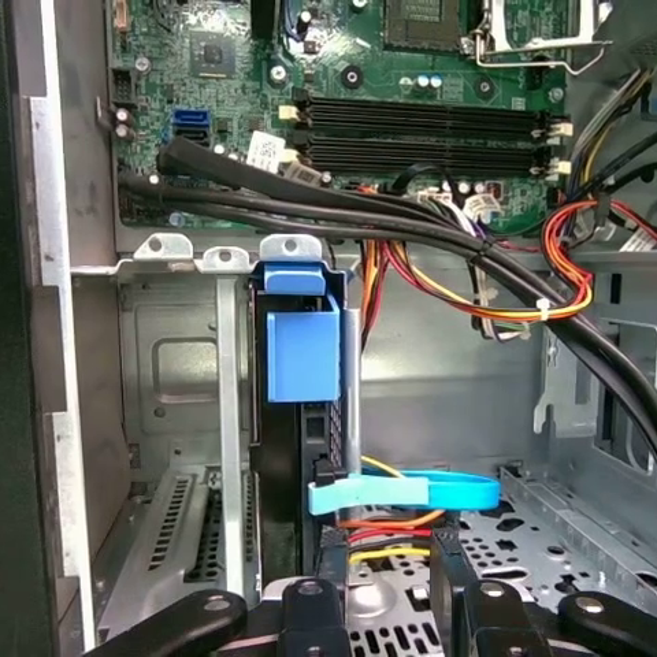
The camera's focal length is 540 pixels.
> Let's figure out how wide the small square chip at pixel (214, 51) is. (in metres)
Around 0.022 m.
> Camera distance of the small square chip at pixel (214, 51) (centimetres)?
Around 27.1 cm.
